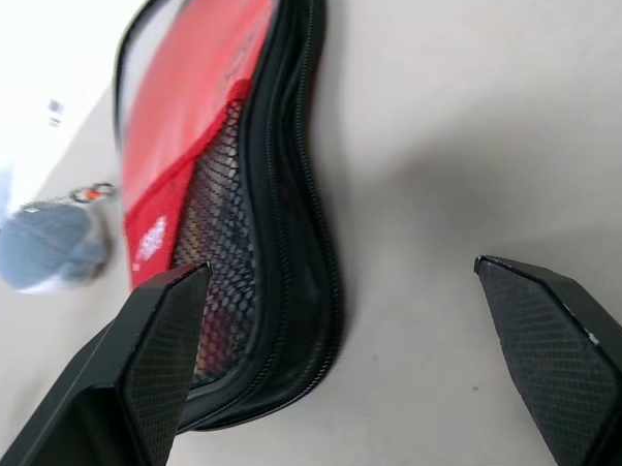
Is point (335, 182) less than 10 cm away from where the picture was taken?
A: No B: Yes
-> A
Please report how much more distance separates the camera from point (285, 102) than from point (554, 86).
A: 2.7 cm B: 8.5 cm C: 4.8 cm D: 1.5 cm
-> C
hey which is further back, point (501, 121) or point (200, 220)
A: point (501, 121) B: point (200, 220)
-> B
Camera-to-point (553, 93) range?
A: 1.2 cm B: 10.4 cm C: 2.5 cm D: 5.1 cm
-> B
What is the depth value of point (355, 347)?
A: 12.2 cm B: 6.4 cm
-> A
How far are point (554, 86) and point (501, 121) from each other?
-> 1.4 cm.
